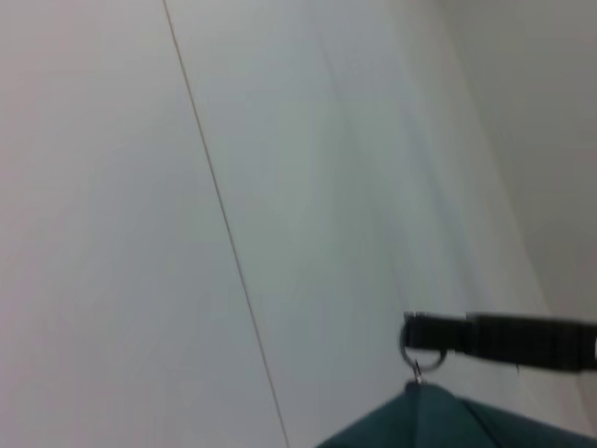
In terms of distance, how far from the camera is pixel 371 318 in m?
0.876

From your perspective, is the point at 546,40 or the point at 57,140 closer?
the point at 57,140

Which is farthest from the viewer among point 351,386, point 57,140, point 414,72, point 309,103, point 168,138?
point 414,72

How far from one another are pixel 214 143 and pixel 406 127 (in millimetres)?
543

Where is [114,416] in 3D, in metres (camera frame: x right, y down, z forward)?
(-0.145, 0.152, 0.528)

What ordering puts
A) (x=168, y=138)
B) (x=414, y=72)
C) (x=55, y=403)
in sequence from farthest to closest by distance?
(x=414, y=72)
(x=168, y=138)
(x=55, y=403)

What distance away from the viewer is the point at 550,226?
4.850 ft

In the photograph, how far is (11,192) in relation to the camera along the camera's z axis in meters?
0.522

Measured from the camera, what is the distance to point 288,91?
907 mm

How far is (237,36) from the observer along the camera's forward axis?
0.855 meters

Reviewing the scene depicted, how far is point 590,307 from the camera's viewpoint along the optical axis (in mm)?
1436

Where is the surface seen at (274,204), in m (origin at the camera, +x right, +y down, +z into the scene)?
(-0.029, -0.023, 0.790)

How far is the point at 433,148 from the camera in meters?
1.260

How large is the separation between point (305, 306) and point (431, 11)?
1010mm

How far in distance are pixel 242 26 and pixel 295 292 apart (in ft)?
1.179

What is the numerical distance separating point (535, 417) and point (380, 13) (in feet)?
2.643

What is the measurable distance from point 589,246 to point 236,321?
3.383 ft

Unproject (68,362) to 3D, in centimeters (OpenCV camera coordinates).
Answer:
(-17.5, 10.5, 51.1)

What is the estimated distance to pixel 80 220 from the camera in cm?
56.3

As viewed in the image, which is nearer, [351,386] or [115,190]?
[115,190]

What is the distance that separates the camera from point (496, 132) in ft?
5.059

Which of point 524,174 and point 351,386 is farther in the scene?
point 524,174

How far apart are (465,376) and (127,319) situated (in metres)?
0.640
